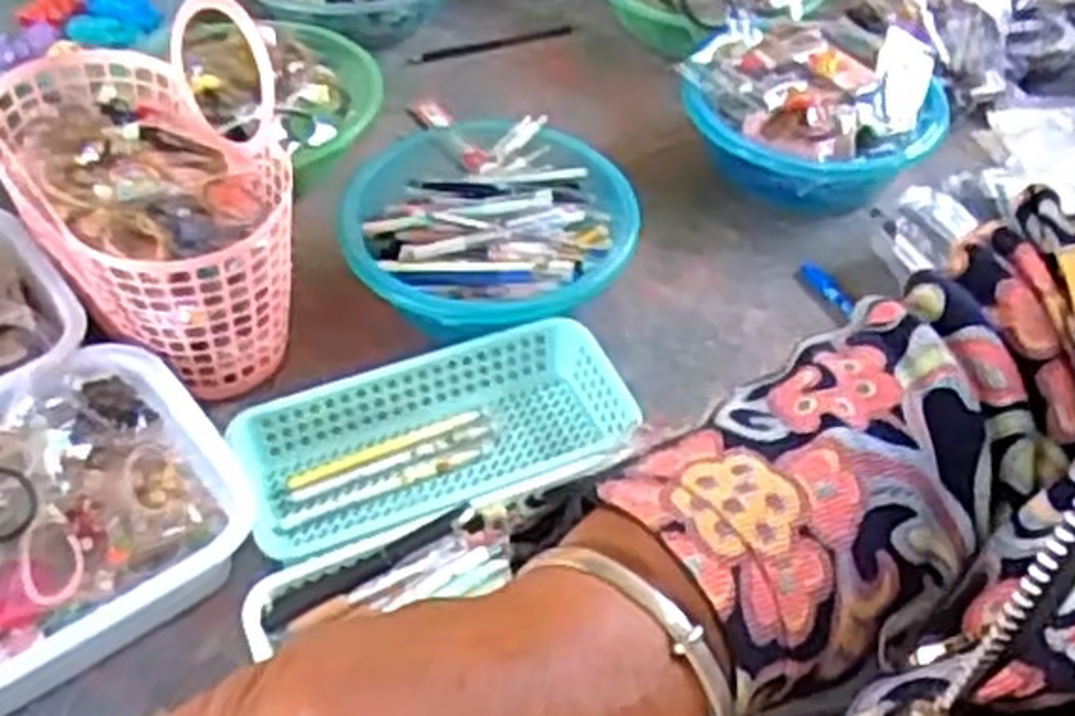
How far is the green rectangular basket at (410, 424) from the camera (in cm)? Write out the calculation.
Opposite edges: (253, 495), (619, 372)
True span ≈ 27.1 cm
Span in pixels = √((619 - 253)² + (495 - 372)²) = 386 px
Focal length ≈ 1210 px
Depth = focal length × true span / span in pixels = 1210 × 27.1 / 386 = 85.0 cm
